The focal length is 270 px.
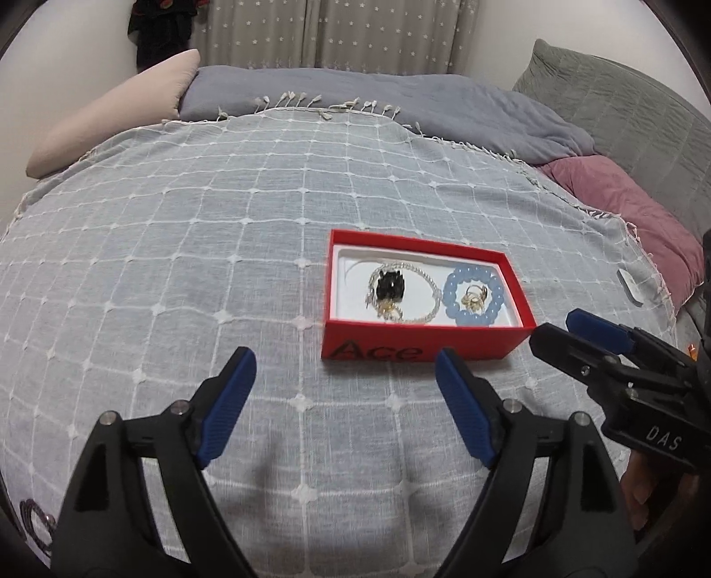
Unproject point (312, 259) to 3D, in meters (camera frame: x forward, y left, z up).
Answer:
(0.281, 0.032, 0.022)

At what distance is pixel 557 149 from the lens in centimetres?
65.3

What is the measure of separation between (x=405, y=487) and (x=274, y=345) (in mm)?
152

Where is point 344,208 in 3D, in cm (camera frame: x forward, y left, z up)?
(34.7, 0.0, 9.3)

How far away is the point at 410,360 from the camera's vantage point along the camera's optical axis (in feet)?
0.709

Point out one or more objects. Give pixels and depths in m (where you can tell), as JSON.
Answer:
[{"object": "bedspread", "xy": [200, 267], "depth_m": 0.256}, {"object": "clear bead bracelet", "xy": [429, 285]}, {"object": "pink pillow", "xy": [622, 200]}, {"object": "red box", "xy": [378, 351], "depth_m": 0.202}, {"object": "beige pillow", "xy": [111, 116]}, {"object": "grey duvet", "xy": [378, 98], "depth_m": 0.634}]

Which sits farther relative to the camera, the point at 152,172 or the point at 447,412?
the point at 152,172

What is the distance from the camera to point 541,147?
0.664 meters

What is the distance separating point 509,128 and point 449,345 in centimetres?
98.2

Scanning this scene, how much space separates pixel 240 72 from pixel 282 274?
86.5 centimetres

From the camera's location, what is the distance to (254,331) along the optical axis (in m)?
0.220

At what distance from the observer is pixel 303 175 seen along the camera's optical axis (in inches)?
15.60

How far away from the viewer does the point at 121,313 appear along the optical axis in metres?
0.206

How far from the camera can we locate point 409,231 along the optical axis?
0.332 meters

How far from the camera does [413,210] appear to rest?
1.192 ft

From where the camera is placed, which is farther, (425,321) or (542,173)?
(542,173)

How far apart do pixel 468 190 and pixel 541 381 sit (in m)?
0.333

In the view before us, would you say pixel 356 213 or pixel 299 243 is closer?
pixel 299 243
